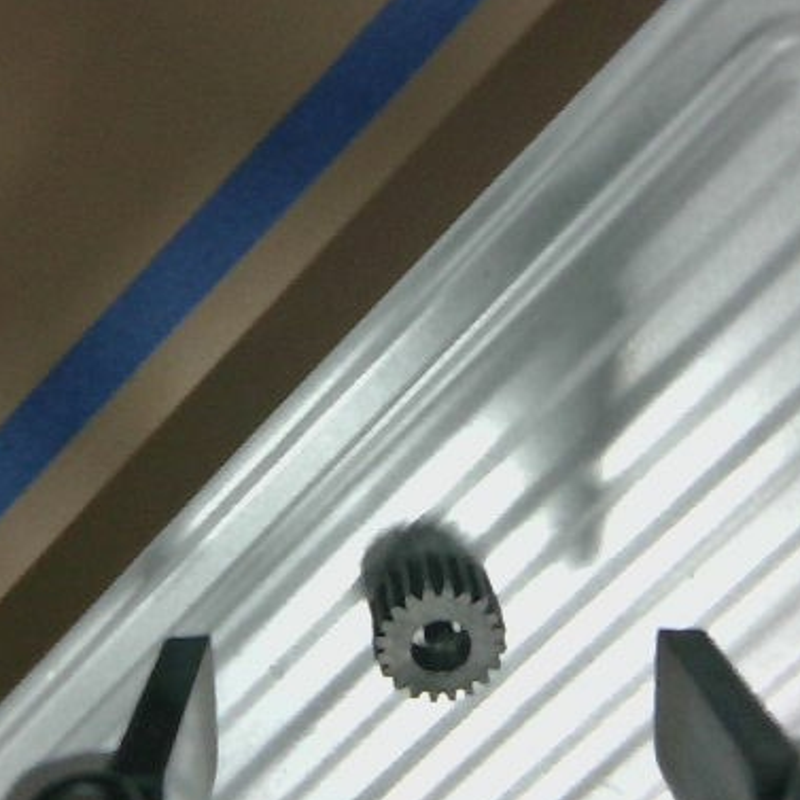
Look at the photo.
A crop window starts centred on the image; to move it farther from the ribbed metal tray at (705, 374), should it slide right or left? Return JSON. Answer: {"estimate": "left"}
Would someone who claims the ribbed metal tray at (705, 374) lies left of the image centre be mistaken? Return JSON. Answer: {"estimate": "yes"}
